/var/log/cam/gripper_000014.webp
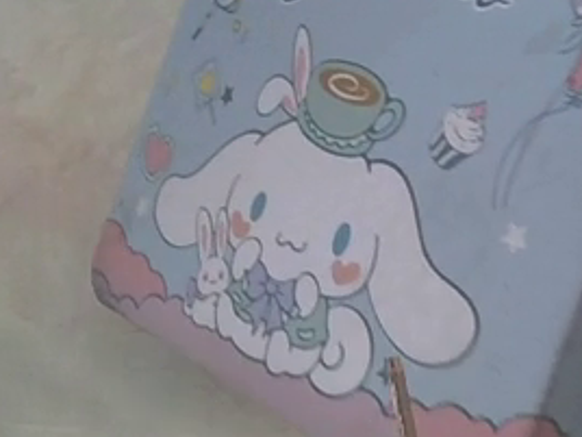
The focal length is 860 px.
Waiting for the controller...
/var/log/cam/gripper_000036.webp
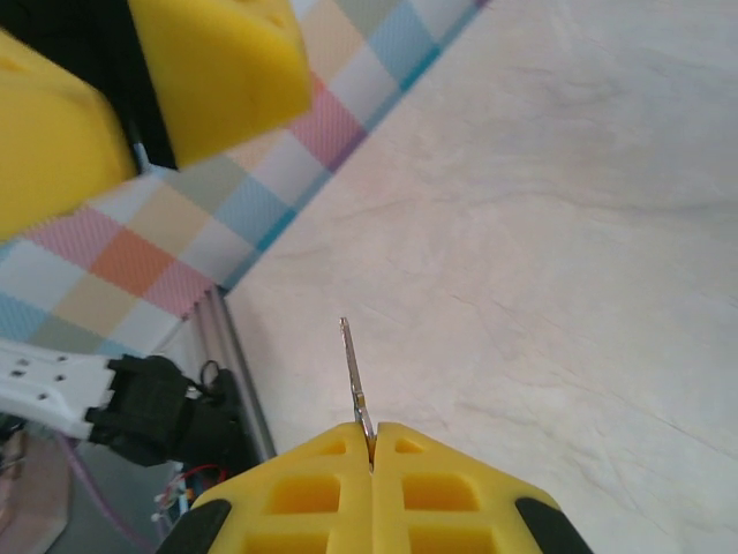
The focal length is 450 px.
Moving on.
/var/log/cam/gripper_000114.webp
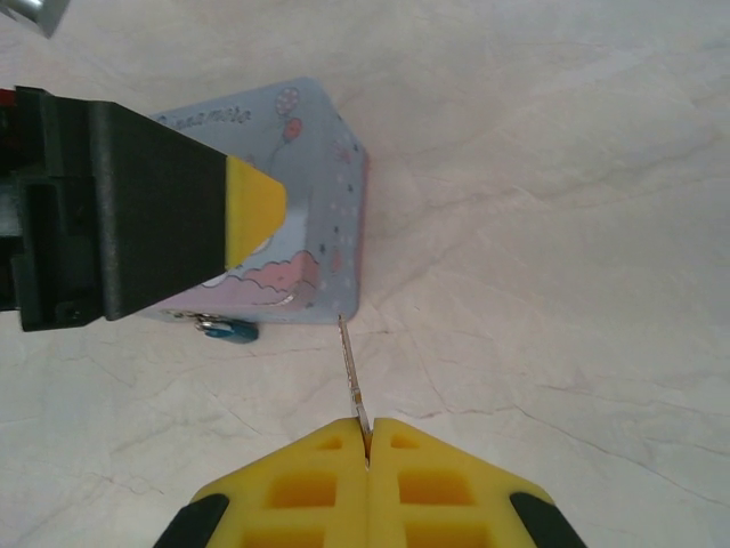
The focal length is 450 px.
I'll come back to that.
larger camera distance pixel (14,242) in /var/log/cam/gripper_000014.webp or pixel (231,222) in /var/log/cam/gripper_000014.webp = pixel (14,242) in /var/log/cam/gripper_000014.webp
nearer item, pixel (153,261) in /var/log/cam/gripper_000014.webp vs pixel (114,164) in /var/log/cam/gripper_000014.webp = pixel (153,261) in /var/log/cam/gripper_000014.webp
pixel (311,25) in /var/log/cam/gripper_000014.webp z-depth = 23.6 centimetres
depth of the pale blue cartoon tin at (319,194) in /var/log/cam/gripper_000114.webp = 23.5 centimetres
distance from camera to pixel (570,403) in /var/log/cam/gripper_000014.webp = 16.2 centimetres
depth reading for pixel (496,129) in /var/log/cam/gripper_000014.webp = 18.1 centimetres
